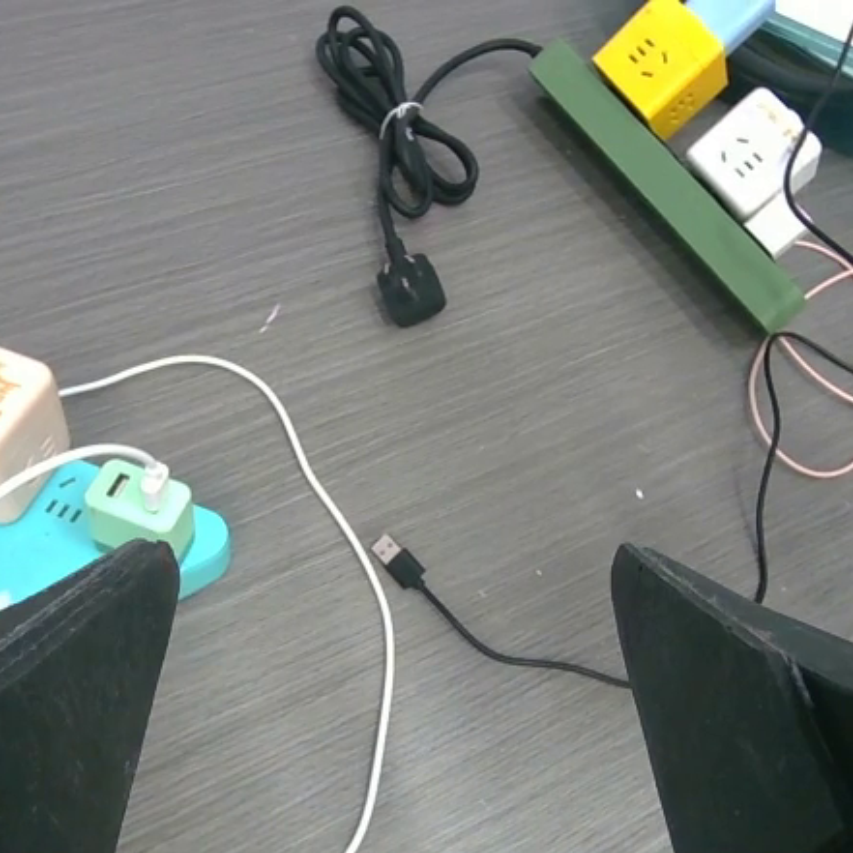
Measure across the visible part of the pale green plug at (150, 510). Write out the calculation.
True span ≈ 4.3 cm
Endpoints: (86, 500), (193, 517)
Span in pixels = sqrt((193 - 86)^2 + (517 - 500)^2) = 108 px
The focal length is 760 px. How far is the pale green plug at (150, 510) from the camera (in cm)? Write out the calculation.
Distance = focal length * true span / span in pixels = 760 * 4.3 / 108 = 30.3 cm
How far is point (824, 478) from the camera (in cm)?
46.2
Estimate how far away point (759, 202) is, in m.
0.46
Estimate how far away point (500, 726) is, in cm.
37.9
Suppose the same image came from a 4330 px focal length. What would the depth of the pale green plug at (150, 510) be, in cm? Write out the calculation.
Distance = focal length * true span / span in pixels = 4330 * 4.3 / 108 = 172.4 cm
